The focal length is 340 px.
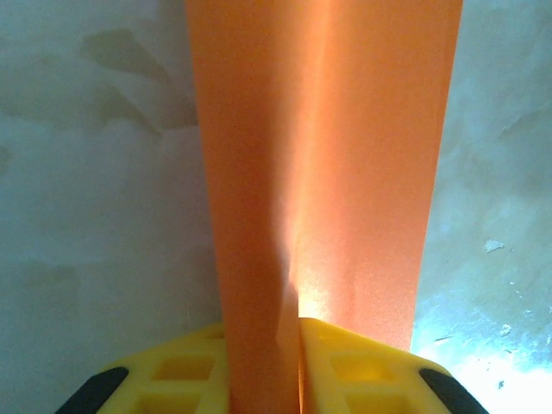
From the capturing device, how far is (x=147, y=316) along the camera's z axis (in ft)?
0.27

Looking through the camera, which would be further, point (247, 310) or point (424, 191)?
point (424, 191)

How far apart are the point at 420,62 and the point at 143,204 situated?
0.08 meters

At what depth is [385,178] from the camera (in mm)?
91

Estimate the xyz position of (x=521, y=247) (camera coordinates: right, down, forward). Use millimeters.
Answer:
(107, 16, 143)

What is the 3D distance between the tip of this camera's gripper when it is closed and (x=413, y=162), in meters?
0.06

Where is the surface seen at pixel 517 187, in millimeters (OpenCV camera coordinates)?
(95, -9, 129)

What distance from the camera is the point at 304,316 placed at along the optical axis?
3.69 inches

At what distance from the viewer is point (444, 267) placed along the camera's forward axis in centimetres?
12.5

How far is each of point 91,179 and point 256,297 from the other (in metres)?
0.04

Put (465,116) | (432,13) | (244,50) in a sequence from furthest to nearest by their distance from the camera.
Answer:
(465,116) → (432,13) → (244,50)

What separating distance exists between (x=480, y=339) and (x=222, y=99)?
158mm

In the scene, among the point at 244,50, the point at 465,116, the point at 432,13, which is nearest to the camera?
the point at 244,50

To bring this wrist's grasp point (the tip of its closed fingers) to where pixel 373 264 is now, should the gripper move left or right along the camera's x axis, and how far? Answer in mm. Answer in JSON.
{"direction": "right", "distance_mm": 30}

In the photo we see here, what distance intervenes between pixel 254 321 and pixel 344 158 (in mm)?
43

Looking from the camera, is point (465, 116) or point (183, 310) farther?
point (465, 116)

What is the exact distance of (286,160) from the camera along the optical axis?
0.230 feet

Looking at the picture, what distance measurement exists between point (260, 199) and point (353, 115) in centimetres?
3.2

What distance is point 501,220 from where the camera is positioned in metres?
0.13

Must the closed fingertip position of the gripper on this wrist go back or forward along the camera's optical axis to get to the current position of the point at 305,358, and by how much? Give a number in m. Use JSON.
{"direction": "back", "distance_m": 0.023}

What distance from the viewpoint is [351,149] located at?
0.08m

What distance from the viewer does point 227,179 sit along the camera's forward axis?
0.217 feet

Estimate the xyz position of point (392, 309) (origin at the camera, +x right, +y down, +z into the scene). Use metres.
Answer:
(0.040, 0.033, 0.112)

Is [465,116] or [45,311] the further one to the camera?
[465,116]

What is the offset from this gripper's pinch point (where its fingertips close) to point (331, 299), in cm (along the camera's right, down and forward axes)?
(1.6, -0.9, 0.2)

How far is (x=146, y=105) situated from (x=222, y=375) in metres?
0.05

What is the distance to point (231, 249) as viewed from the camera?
67mm
